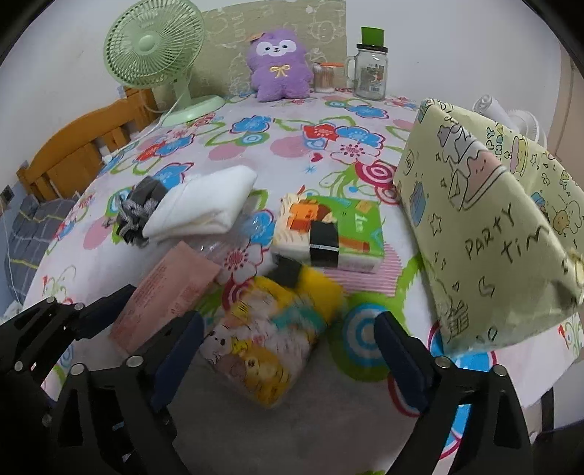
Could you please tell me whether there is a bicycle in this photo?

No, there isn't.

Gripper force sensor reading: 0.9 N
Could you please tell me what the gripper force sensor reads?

The gripper force sensor reads 0.9 N.

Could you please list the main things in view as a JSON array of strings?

["green fan", "purple plush toy", "glass jar with a green lid", "wooden chair", "floral tablecloth", "small colourful packs", "white crumpled pack", "floral-patterned container", "black gripper"]

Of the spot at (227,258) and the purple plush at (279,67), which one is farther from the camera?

the purple plush at (279,67)

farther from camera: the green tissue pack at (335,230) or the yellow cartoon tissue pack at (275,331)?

the green tissue pack

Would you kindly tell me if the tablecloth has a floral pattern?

Yes, it does.

